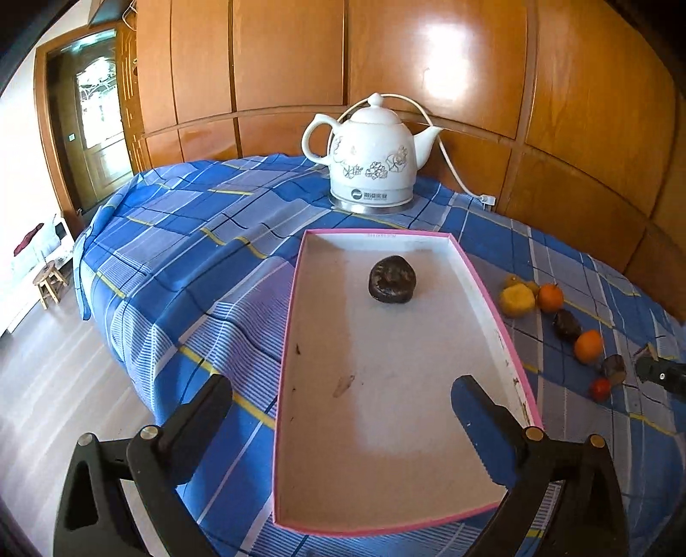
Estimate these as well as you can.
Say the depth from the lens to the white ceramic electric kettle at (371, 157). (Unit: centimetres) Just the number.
34.7
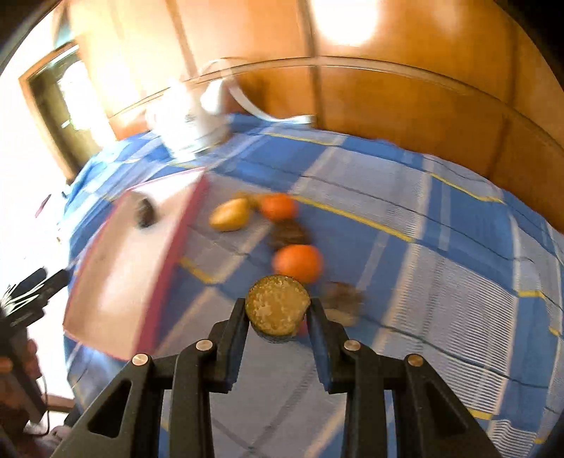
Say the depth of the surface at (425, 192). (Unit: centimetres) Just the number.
25.6
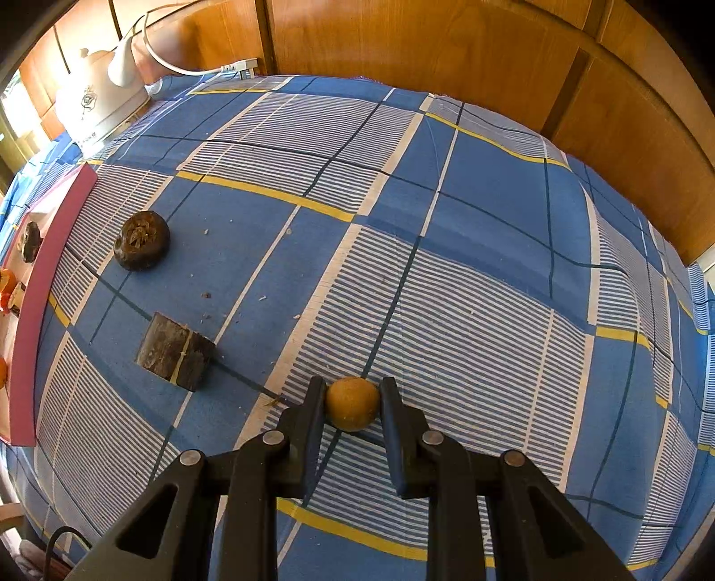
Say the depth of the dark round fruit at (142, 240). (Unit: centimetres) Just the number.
13.0
